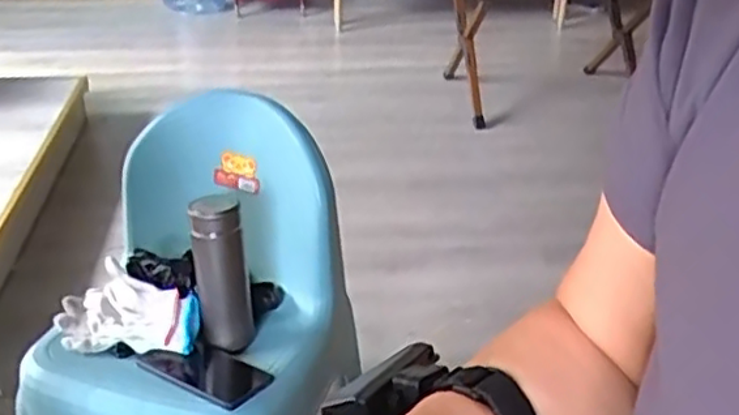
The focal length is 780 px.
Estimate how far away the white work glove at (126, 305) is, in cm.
97.5
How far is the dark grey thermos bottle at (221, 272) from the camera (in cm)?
95.7
